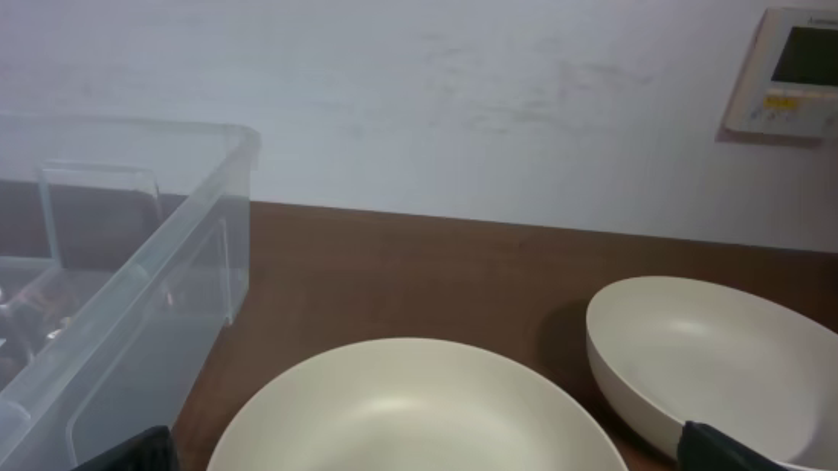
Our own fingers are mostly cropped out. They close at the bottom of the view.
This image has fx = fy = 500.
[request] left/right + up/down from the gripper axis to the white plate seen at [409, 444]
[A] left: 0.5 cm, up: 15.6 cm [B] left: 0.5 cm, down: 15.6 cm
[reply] B
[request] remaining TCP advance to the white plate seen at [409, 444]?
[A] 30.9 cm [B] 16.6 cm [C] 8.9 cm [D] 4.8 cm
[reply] B
